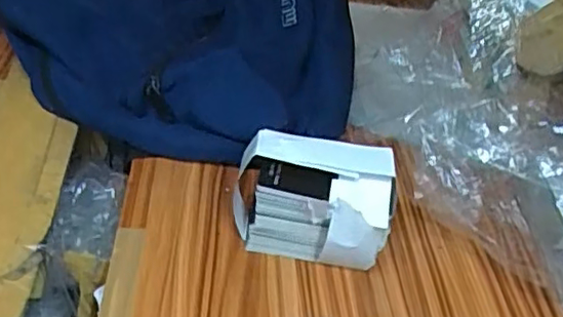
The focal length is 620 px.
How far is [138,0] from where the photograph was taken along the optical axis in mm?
736

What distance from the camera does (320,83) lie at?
69.7cm

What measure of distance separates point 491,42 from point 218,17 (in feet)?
1.093

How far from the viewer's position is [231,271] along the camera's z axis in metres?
0.545

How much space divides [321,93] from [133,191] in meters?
0.233

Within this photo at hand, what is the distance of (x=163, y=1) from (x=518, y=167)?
1.476 feet

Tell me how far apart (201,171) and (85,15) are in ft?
0.763

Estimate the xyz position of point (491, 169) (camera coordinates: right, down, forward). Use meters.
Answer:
(0.194, 0.010, 0.622)

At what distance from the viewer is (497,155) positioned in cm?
62.7

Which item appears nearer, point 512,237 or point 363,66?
point 512,237

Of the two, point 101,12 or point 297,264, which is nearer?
point 297,264

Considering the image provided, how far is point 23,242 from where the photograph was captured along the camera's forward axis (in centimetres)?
50.9

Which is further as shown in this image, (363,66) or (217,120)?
(363,66)

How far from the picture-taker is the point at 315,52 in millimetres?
719

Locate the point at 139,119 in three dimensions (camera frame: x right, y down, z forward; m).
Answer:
(-0.142, -0.039, 0.613)

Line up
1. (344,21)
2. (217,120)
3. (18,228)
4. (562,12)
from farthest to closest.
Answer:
(344,21), (562,12), (217,120), (18,228)

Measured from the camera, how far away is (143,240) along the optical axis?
1.789ft

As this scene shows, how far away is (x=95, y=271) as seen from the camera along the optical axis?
57.8cm

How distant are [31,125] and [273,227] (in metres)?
0.292

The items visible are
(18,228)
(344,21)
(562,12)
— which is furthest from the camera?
(344,21)

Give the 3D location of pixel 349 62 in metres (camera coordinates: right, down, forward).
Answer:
(0.078, -0.115, 0.754)

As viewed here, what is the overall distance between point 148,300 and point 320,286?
0.149m

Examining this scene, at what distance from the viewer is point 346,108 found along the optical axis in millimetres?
707
